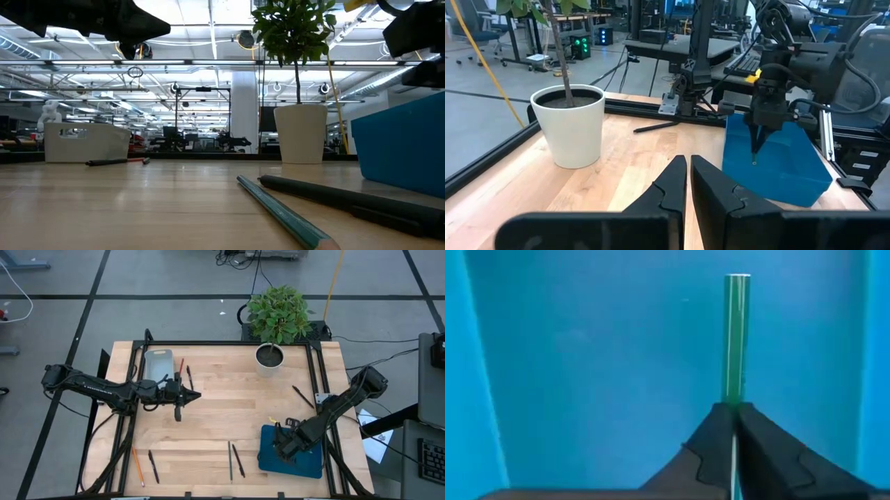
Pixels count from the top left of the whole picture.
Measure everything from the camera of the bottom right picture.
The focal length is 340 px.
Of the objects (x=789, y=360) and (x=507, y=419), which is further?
(x=507, y=419)

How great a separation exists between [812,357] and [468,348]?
145 millimetres

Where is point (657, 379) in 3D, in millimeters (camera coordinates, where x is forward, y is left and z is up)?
(148, 4, -2)

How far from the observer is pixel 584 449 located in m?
0.162

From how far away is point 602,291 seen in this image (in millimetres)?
141

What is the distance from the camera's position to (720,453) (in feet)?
0.231

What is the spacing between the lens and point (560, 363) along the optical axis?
151 mm

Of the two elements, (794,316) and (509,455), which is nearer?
(794,316)

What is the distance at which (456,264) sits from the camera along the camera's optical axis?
144mm

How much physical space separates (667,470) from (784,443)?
2.7cm

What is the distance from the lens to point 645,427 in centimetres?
15.5

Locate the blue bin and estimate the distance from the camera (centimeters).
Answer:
(624,305), 14.1 centimeters

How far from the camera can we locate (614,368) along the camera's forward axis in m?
0.149

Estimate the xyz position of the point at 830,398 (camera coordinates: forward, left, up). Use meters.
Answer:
(0.142, -0.070, -0.010)

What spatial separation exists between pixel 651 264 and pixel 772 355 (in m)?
0.062

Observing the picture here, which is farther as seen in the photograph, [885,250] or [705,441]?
[885,250]

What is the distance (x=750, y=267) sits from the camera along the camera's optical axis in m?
0.131

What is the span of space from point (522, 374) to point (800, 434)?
0.409 ft
